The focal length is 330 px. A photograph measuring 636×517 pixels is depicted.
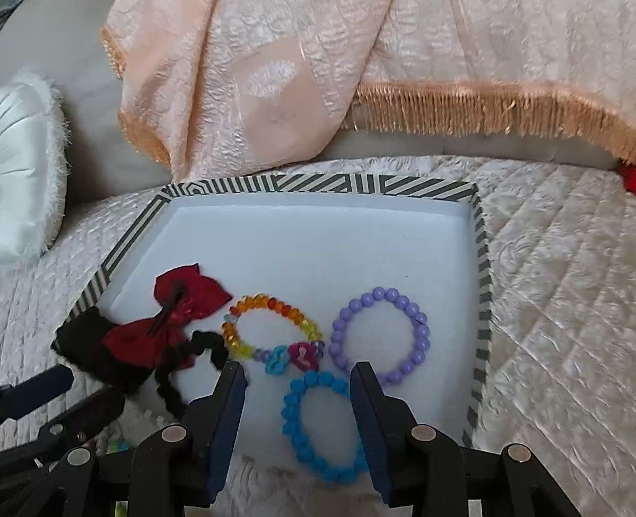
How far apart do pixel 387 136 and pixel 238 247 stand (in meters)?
0.200

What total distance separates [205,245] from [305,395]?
0.187m

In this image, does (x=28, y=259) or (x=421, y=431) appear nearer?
(x=421, y=431)

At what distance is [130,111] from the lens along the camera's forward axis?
0.343m

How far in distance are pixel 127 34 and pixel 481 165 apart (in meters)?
0.491

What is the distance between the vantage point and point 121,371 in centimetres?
19.7

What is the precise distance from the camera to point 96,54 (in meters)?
0.346

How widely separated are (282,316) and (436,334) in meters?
0.108

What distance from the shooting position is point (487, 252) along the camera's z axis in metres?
0.189

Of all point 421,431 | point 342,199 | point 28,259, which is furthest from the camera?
point 28,259

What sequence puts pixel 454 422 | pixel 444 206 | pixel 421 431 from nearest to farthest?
1. pixel 421 431
2. pixel 454 422
3. pixel 444 206

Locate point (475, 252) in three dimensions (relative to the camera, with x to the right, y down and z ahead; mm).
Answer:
(114, -7, 219)

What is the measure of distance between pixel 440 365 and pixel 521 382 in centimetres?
5.7

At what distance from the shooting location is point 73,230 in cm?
44.8

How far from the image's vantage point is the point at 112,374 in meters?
0.195

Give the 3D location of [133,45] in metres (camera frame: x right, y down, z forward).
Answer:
(-0.226, -0.283, 0.306)

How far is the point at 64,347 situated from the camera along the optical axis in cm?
21.0

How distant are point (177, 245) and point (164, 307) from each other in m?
0.108

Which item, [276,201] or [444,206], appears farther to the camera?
[276,201]

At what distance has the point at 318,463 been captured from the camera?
0.155m

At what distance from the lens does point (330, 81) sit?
28.8cm

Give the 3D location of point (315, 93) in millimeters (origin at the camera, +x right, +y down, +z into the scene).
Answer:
(0, -167, 301)

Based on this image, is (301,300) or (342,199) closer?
(301,300)
